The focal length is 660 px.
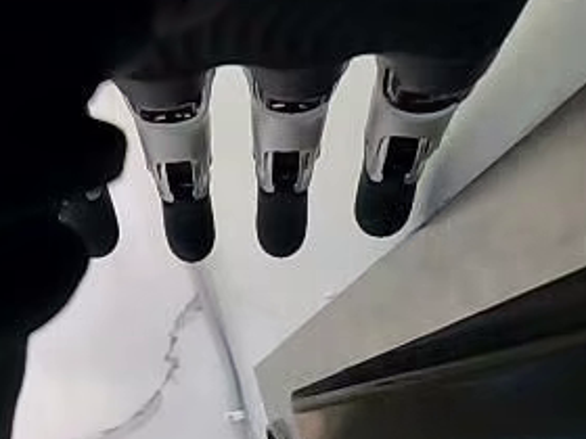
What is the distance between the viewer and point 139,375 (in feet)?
1.54

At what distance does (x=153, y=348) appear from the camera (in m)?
0.48

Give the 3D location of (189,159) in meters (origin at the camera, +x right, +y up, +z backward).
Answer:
(-0.025, 0.014, -0.161)

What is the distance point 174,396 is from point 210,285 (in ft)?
0.29

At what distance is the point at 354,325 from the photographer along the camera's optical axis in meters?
0.20

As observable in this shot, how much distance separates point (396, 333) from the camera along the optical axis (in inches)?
7.39

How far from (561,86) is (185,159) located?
0.08 m

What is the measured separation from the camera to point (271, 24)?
0.08 m

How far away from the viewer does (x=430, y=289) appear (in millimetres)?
168

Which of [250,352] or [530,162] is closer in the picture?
[530,162]

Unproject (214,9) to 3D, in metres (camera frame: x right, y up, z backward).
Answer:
(-0.009, 0.022, -0.075)

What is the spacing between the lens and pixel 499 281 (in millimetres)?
146

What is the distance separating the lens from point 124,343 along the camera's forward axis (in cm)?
47.5

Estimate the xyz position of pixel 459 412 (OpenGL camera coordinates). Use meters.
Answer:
(0.060, -0.070, -0.237)

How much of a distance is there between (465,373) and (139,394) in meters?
0.30

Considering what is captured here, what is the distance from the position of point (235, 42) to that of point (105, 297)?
425 millimetres

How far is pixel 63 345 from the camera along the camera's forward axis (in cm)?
46.5

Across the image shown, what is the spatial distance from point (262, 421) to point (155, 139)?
368 mm

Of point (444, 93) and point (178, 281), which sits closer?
point (444, 93)
